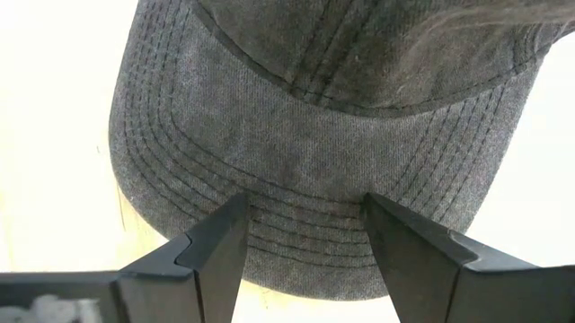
Prompt: How do I reposition the tool tip sideways and up or down so it's aimed at the grey hat at x=306, y=103 (centimeters)? A rough figure will do. Just the number. Positive means right and down.
Response: +0, -4

Prompt: From the camera, how far is the grey hat at x=306, y=103 (centimeters)? A rough figure will do. Just the number.
Response: 10

